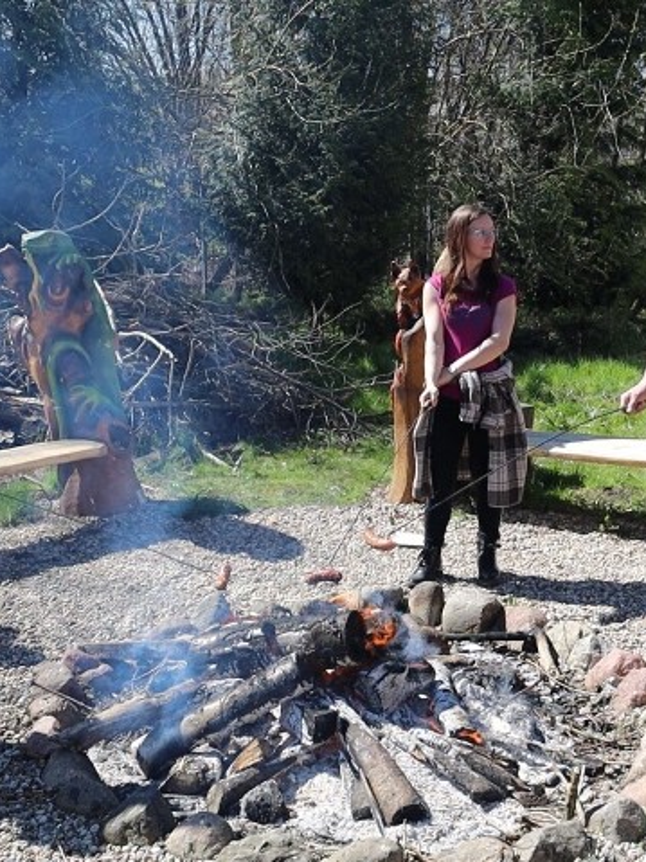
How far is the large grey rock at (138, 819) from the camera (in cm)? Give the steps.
Edge pixels: (103, 823), (175, 823)
True size ~ 20.8 cm
Apparent size = 175 - 103 = 72 px
Focal length ~ 1160 px
Depth = focal length * true size / apparent size = 1160 * 20.8 / 72 = 335.1 cm
